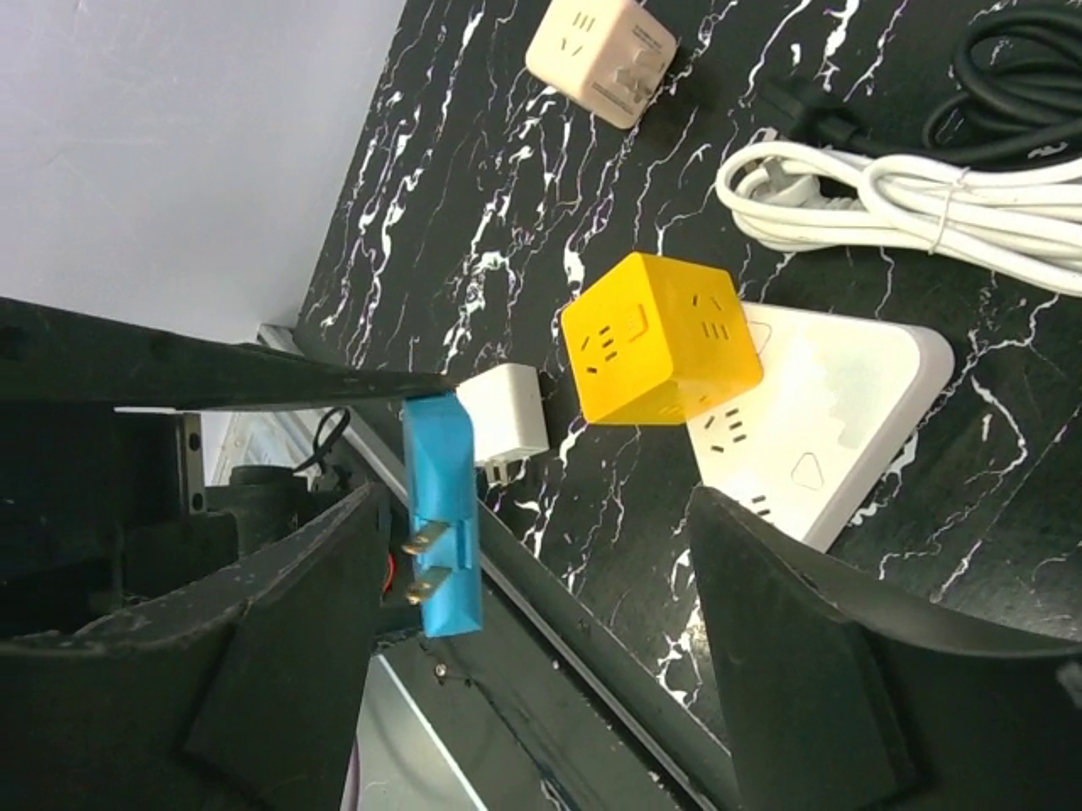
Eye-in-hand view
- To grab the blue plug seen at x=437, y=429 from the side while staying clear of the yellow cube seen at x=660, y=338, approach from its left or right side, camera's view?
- left
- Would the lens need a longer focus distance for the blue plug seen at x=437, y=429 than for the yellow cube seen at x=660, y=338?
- no
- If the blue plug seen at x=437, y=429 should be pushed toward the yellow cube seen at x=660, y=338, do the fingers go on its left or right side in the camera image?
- left
